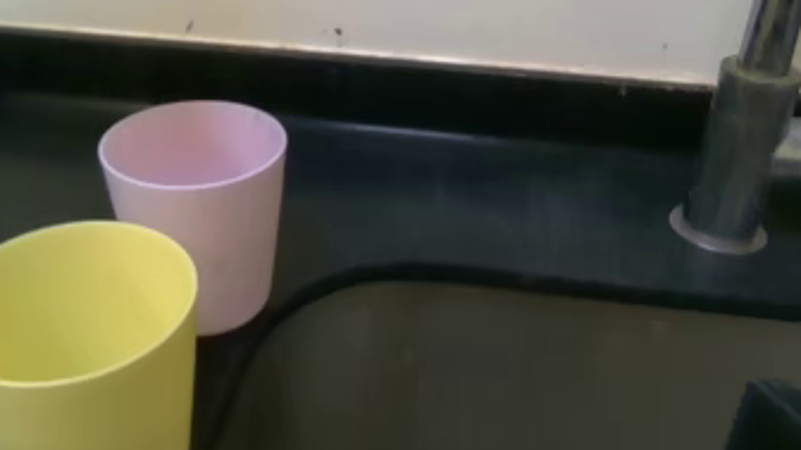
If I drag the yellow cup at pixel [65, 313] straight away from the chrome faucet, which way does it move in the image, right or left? left
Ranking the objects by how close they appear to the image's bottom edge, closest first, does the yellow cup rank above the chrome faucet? yes
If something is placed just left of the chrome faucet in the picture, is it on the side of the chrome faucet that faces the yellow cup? yes
